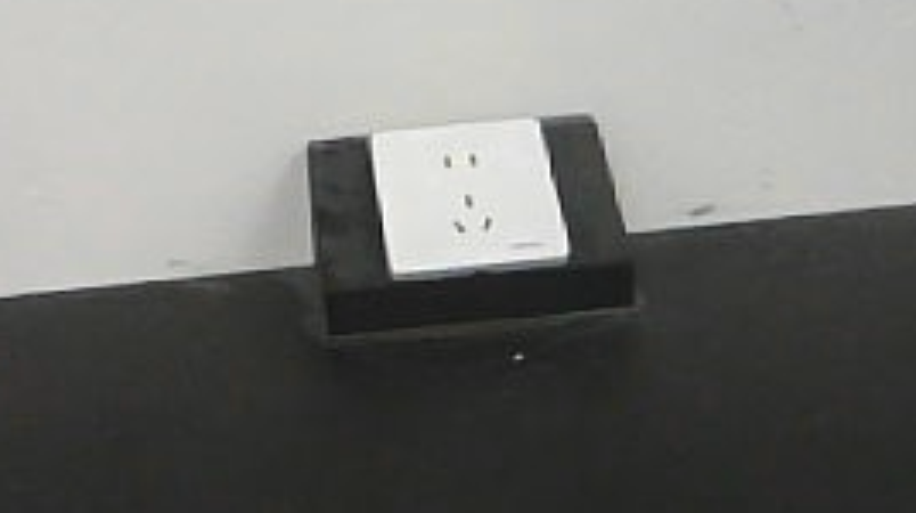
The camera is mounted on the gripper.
Operator: Before I do anything, I need to know how wide the white wall socket at (463, 186) is. Report lengths in mm. Format: JSON
Robot: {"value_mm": 85}
